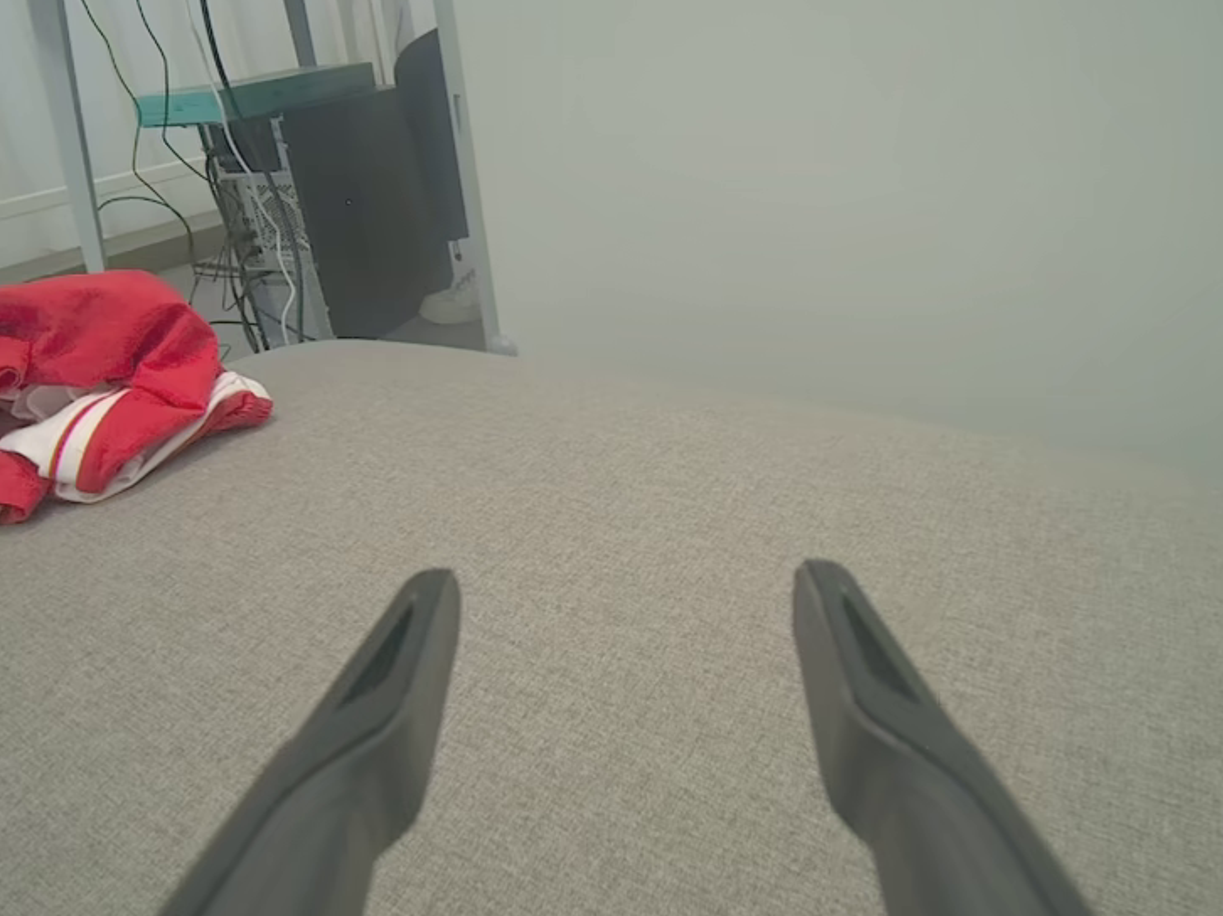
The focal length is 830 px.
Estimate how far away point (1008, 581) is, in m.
0.310
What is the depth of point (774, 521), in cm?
35.7
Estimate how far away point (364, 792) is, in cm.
7.6
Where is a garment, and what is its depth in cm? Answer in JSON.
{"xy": [19, 393], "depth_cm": 42.9}
